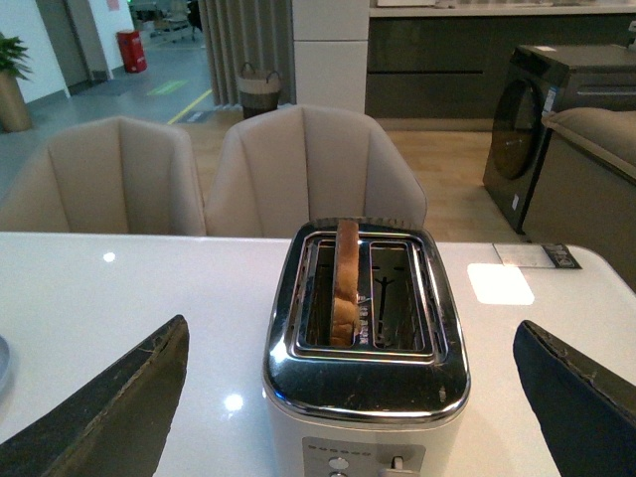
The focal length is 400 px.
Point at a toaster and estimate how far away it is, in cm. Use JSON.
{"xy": [372, 406], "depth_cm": 25.4}
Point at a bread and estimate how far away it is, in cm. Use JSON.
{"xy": [345, 318], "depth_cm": 31.7}
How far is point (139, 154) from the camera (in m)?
0.870
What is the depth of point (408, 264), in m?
0.387
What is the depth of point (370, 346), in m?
0.296
